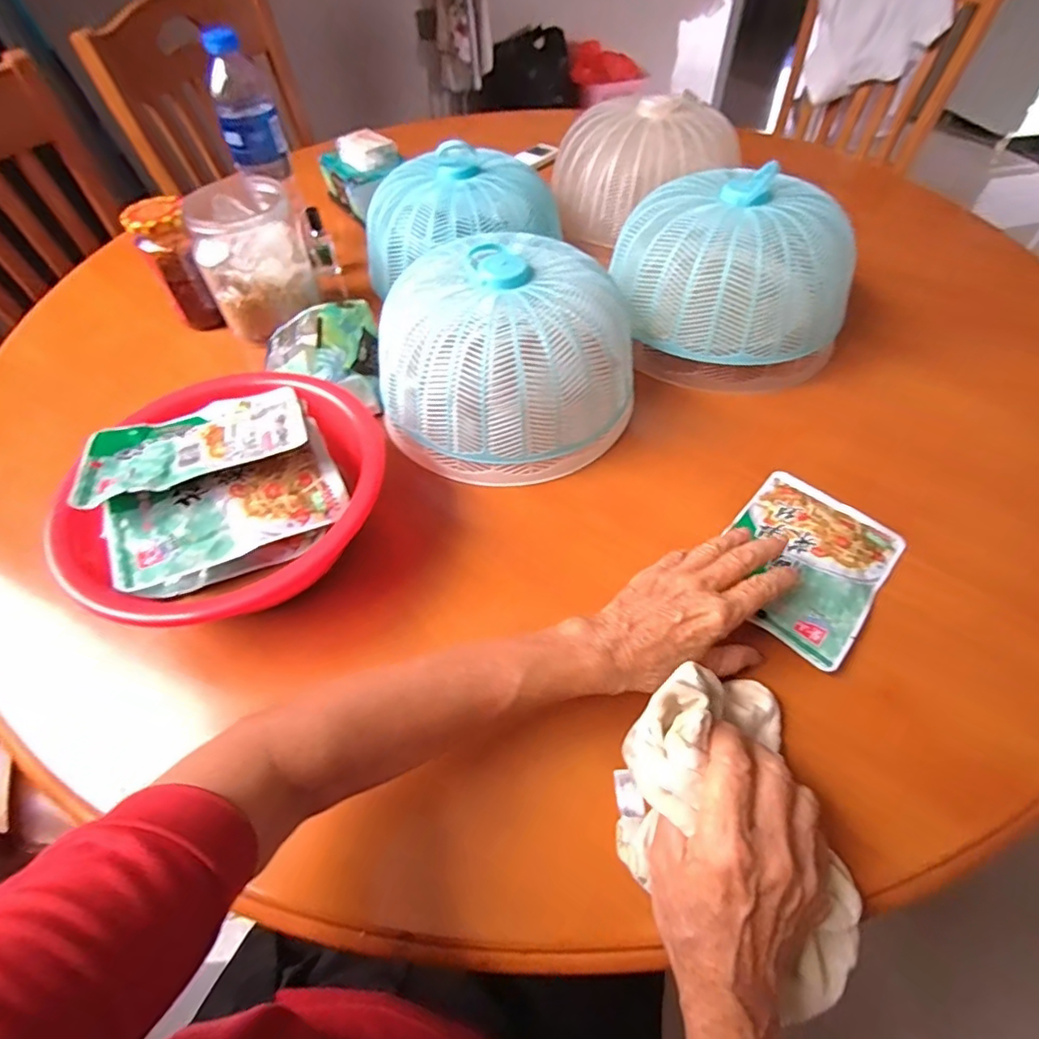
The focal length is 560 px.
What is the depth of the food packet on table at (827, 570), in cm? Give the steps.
Endpoints: (731, 525), (874, 602)
True span ≈ 12.4 cm
Span in pixels = √((874 - 731)² + (602 - 525)²) = 162 px
Distance = focal length · true span / span in pixels = 560 · 12.4 / 162 = 42.9 cm
